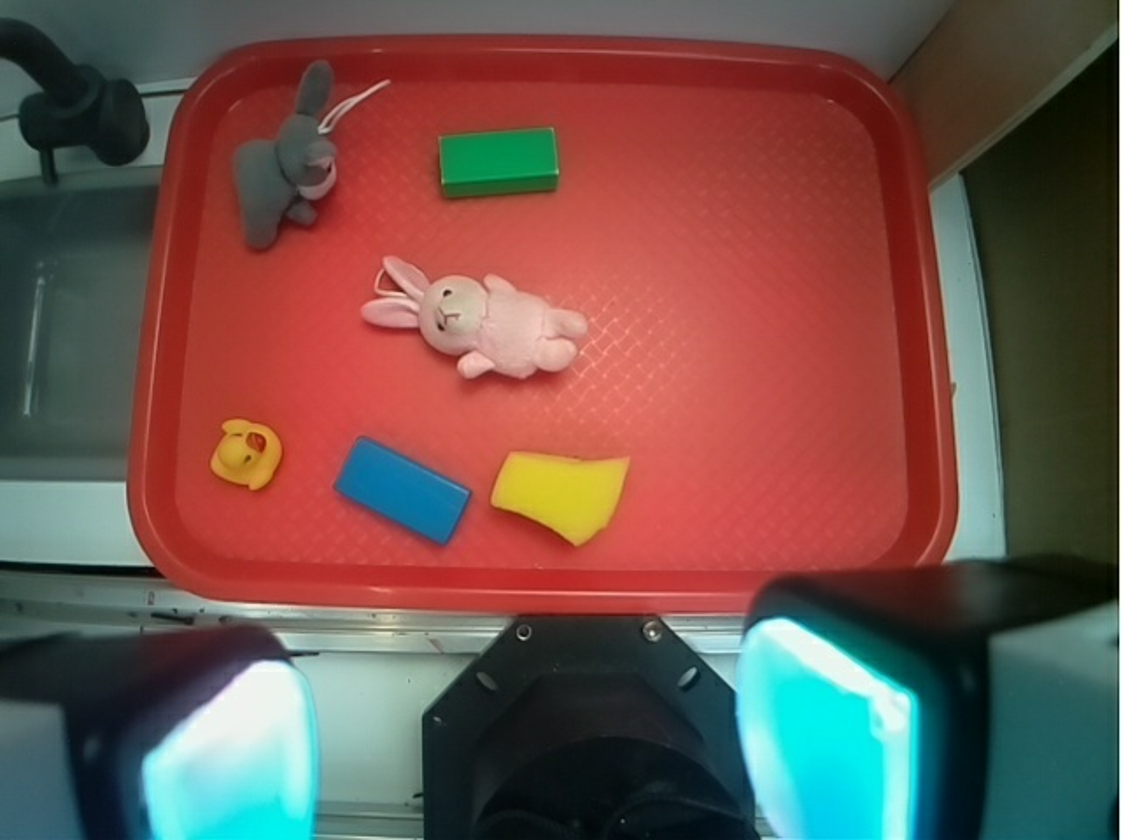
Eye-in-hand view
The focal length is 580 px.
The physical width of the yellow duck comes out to 3.2 centimeters.
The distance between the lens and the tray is 28.5 centimeters.
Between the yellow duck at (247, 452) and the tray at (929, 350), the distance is 34.6 centimeters.
